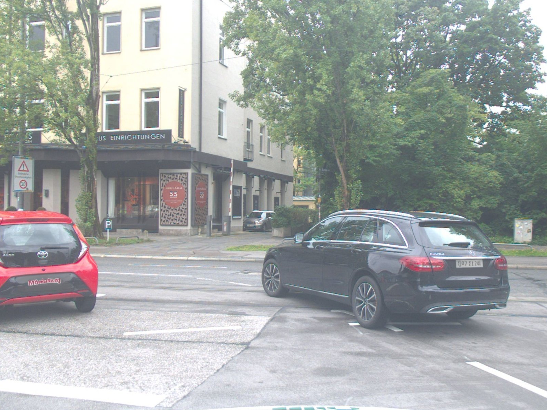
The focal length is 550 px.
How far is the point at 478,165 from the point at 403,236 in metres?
21.3

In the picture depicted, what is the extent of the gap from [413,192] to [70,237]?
20.2 meters

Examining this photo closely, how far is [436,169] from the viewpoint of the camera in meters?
25.2

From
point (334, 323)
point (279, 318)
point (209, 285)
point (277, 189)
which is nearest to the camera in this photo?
point (334, 323)

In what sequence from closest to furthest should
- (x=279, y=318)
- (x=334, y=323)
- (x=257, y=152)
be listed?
(x=334, y=323), (x=279, y=318), (x=257, y=152)

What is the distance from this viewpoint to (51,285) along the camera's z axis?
746 centimetres

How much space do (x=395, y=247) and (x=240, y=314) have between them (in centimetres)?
258

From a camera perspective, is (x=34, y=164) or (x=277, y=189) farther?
(x=277, y=189)

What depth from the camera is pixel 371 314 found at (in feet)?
24.0

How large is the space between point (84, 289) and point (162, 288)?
3.03m

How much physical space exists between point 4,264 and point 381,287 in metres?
4.80

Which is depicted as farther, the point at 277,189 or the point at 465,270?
the point at 277,189

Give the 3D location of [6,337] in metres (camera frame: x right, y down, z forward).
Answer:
(-3.30, 1.56, 6.93)

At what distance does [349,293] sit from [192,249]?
48.1 ft

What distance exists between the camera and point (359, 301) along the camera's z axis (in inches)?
291

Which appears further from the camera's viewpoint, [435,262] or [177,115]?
[177,115]

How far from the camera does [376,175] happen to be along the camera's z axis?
28550mm

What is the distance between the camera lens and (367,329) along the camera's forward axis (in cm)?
704

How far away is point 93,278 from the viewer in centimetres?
772

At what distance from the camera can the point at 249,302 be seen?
9029mm

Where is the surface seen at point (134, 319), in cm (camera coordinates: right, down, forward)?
(-193, 153, 774)

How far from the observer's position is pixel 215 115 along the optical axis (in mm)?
32971

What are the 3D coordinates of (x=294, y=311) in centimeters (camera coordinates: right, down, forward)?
(32, 152, 826)
